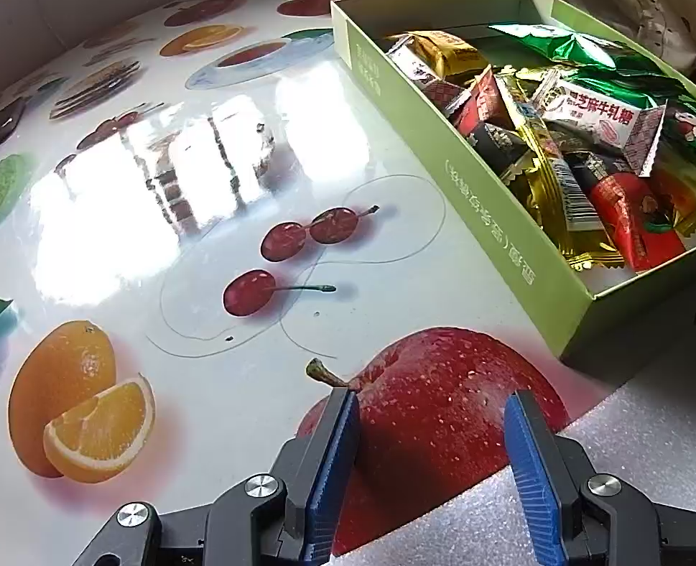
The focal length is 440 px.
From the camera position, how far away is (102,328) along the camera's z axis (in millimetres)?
160

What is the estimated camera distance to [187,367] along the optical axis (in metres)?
0.145

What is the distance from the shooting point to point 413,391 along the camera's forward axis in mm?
130

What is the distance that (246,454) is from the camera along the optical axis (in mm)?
125

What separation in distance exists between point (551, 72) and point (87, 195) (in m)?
0.254

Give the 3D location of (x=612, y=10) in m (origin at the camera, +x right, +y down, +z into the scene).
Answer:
(0.360, -0.404, 0.465)

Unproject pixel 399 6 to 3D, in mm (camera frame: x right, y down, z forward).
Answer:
(26, -182, 249)

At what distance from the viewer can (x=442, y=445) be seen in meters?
0.119

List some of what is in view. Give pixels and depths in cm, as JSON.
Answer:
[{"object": "counter", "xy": [158, 182], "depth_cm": 21.0}]

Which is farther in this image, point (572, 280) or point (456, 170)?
point (456, 170)

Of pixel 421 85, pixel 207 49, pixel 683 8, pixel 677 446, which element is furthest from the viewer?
pixel 683 8

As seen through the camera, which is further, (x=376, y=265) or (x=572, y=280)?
(x=376, y=265)

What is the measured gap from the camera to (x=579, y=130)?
161 millimetres

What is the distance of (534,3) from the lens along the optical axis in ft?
0.824

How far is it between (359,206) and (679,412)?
0.141 meters

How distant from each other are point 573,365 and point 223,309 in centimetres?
12.2

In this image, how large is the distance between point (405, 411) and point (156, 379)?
87 millimetres

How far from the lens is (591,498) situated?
2.54 inches
